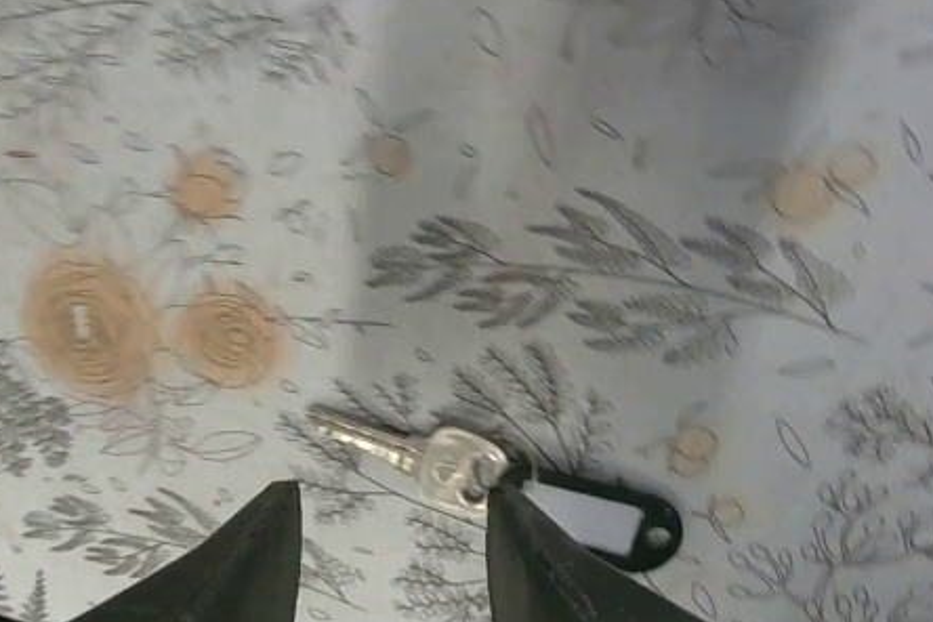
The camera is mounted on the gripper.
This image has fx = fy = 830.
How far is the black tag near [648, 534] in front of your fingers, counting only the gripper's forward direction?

1.0 in

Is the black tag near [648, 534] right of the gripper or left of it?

right

